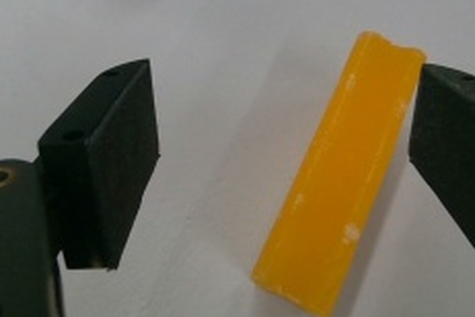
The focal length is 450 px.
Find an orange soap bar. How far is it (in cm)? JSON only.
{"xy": [305, 262], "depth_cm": 14.4}
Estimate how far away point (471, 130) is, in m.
0.087
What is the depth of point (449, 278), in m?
0.199
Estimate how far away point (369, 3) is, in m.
0.258
